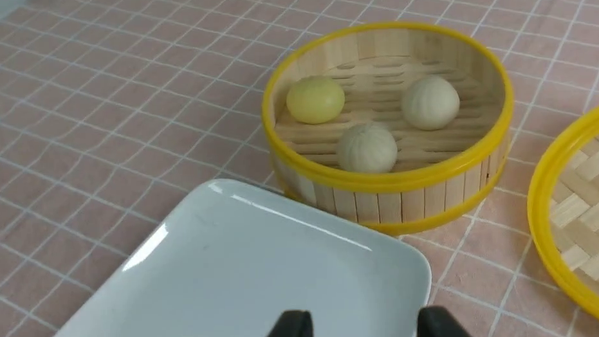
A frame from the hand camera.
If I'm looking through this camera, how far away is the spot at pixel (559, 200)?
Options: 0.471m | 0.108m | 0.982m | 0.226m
0.471m
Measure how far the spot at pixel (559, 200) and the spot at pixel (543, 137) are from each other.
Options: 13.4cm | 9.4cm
9.4cm
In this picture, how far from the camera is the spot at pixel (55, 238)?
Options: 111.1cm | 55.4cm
55.4cm
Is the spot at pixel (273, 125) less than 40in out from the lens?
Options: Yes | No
Yes
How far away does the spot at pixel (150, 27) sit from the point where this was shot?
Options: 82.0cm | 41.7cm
82.0cm
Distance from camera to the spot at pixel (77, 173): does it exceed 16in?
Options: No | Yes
Yes
